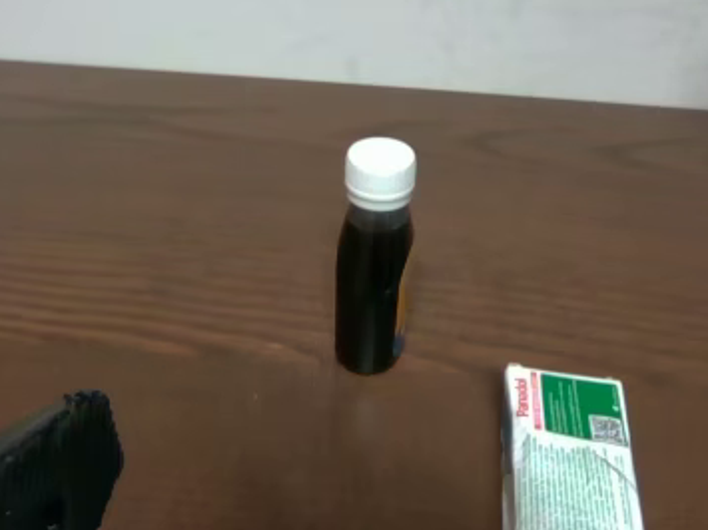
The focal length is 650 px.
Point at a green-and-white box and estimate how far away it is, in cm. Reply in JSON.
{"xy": [571, 497], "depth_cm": 23.2}
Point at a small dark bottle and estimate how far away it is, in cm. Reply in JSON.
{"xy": [375, 242], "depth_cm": 28.0}
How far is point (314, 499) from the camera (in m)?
0.260
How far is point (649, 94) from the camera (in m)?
0.617
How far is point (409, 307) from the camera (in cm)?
36.2
